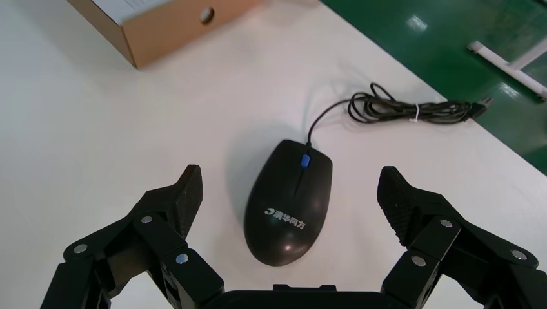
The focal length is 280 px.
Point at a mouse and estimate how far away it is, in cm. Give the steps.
Pixel: (289, 196)
Edges: (271, 265), (304, 144)
Size in the image = √((304 − 271)² + (265 − 144)²) = 125 px
Real size ≈ 9.8 cm
Depth = focal length × real size / size in the image = 280 × 9.8 / 125 = 22.0 cm
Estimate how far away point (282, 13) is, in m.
0.339
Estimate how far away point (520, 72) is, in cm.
144.3
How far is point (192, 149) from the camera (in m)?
0.233
